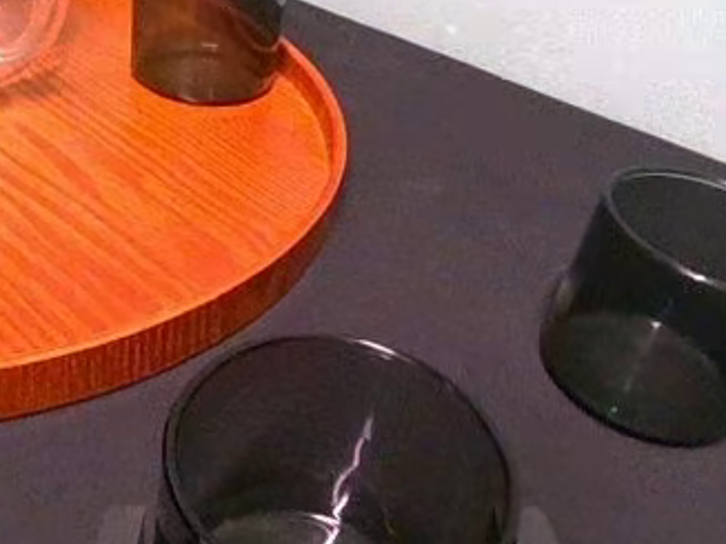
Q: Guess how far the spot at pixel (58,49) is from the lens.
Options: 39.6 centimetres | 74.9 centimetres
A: 39.6 centimetres
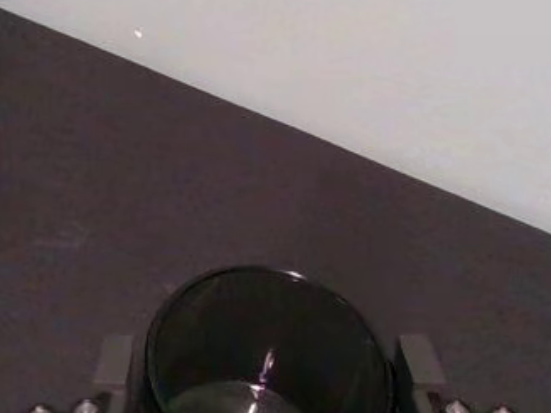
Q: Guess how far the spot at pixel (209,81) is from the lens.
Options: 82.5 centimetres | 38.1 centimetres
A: 38.1 centimetres
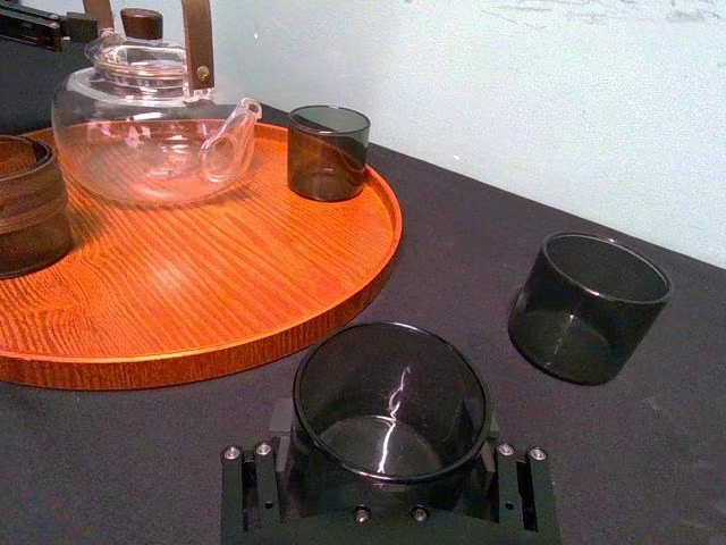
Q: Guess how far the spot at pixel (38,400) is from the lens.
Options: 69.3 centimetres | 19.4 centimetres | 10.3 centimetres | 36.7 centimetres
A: 19.4 centimetres
